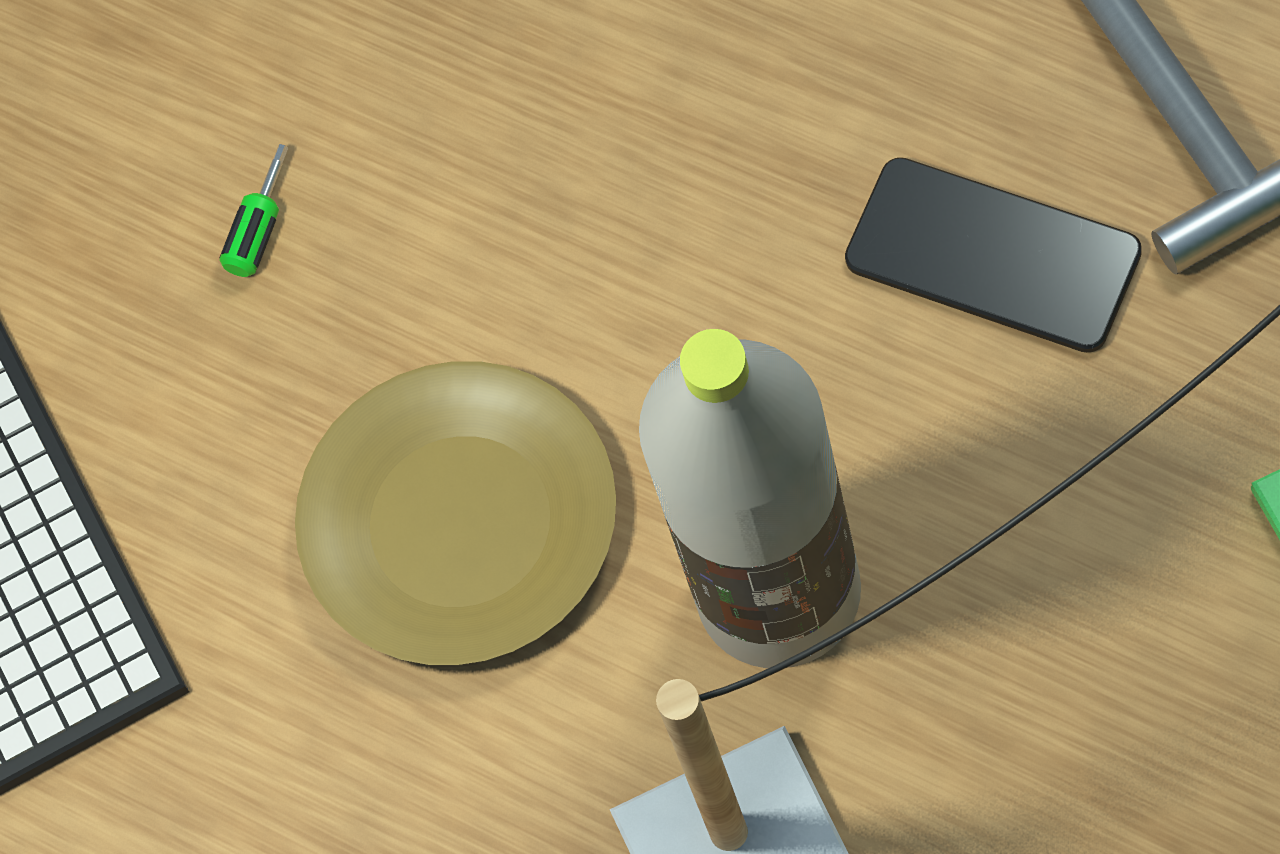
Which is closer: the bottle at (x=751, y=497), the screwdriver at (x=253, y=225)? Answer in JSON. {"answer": "bottle"}
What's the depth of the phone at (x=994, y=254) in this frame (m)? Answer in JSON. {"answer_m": 2.07}
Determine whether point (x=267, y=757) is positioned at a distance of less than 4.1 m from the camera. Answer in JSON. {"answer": true}
